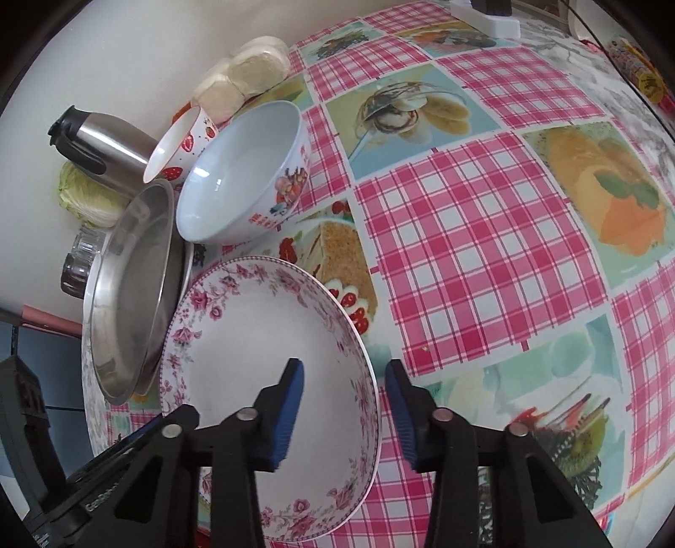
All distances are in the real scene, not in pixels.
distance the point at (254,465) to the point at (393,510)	9.5cm
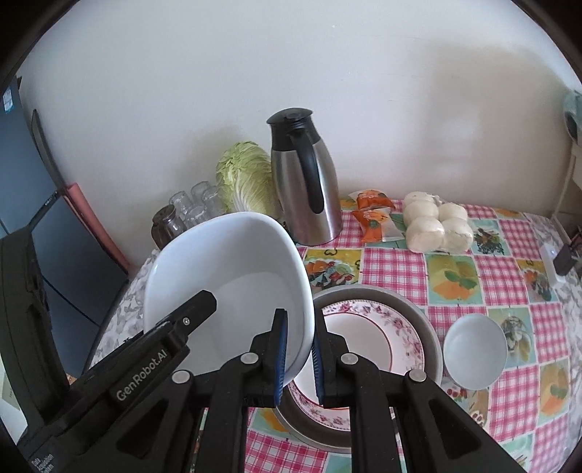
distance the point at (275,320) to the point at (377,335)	23.7cm
